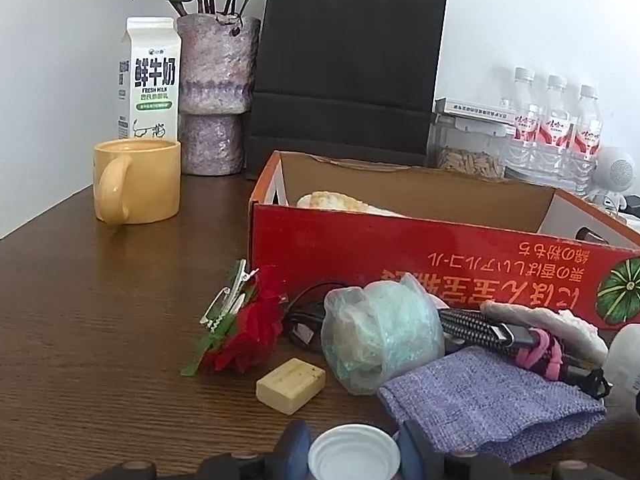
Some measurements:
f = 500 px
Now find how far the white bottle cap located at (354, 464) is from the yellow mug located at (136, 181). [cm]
42cm
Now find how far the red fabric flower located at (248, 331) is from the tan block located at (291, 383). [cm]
3cm
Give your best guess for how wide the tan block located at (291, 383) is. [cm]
3cm
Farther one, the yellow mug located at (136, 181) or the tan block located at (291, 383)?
the yellow mug
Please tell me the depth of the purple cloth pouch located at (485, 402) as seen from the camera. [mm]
217mm
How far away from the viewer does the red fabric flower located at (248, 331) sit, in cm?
24cm
